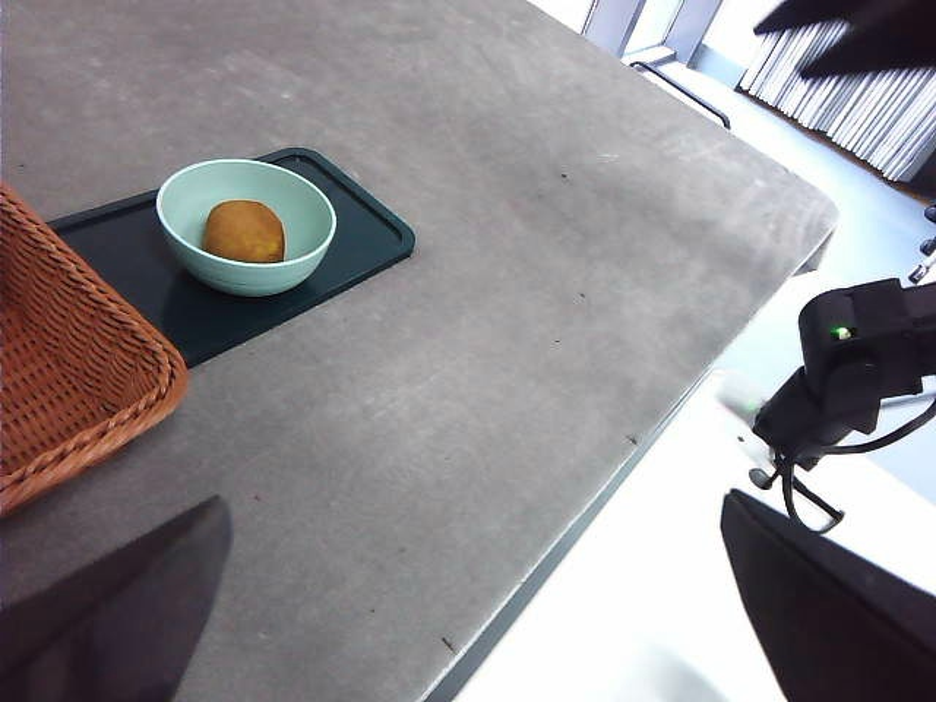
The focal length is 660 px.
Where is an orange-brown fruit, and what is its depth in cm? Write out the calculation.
Pixel: (243, 231)
Opposite edges: (204, 231), (282, 231)
Apparent span = 282 - 204 = 78 px
Real span ≈ 5.4 cm
Depth = focal length × real span / apparent span = 660 × 5.4 / 78 = 45.7 cm
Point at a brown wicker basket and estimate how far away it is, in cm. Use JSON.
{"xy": [60, 367], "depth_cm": 40.9}
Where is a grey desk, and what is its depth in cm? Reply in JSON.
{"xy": [483, 367], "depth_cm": 52.5}
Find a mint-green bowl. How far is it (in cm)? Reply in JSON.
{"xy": [293, 263], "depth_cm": 46.5}
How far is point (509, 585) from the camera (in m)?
0.410
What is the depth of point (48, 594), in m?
0.088
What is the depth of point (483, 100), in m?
0.826
